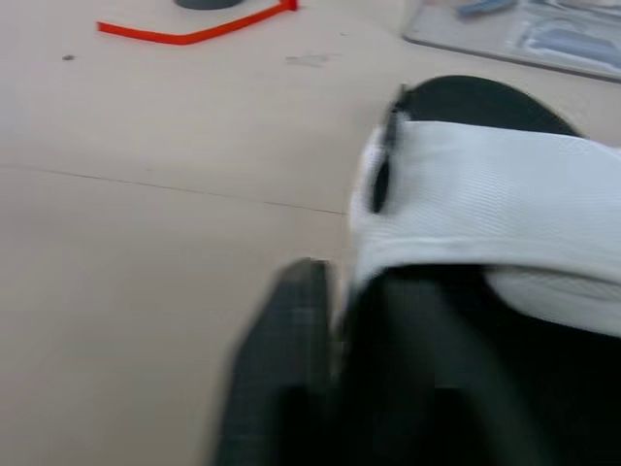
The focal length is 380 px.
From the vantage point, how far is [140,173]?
0.169 m

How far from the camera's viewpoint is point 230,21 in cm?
26.8

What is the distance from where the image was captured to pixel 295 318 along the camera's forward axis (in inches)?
2.64

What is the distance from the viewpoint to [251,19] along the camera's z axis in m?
0.277

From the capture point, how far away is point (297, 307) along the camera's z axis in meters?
0.069

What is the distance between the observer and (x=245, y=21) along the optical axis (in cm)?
27.3
